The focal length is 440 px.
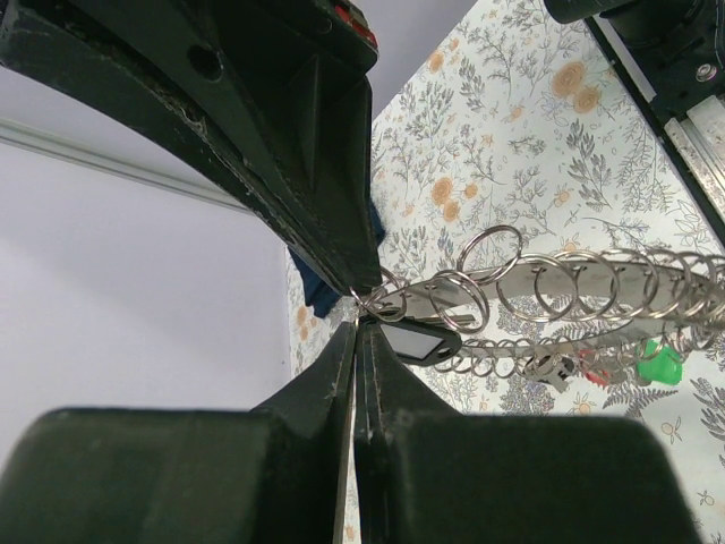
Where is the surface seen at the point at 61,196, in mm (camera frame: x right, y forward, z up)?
(-546, 783, 147)

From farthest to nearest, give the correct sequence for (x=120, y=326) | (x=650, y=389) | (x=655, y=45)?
(x=120, y=326) > (x=655, y=45) > (x=650, y=389)

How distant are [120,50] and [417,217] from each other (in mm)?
549

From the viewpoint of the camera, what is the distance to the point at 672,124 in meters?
0.39

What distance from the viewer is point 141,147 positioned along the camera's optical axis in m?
0.85

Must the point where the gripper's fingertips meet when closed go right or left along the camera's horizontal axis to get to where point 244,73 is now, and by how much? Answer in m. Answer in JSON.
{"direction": "left", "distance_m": 0.034}

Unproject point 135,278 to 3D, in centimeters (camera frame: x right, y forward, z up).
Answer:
(-41.9, 79.8, 0.0)

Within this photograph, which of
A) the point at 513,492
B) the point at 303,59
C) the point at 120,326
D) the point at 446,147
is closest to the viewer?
the point at 513,492

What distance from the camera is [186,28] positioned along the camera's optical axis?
0.356 feet

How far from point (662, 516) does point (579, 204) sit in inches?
18.35

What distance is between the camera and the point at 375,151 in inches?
30.55

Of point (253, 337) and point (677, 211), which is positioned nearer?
point (677, 211)

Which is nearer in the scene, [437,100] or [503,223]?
[503,223]

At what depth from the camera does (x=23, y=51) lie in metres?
0.11

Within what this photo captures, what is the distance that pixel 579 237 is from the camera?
0.43 m

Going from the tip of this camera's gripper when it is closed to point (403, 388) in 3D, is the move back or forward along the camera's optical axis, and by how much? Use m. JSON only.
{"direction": "back", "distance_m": 0.060}

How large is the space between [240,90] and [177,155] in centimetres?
3.2

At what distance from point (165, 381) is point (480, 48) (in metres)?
0.72

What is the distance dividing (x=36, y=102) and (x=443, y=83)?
68.3 centimetres

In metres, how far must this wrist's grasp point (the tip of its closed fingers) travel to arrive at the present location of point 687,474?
0.33

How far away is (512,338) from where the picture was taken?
47.7cm

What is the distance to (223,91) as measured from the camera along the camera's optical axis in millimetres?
117

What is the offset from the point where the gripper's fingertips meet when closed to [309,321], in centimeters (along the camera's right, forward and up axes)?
(-10.3, 69.8, -6.4)

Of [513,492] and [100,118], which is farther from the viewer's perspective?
[100,118]

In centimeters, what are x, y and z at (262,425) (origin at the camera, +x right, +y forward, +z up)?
(-0.8, 3.3, -1.1)

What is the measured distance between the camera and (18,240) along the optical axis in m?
0.71

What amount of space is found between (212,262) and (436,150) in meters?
0.52
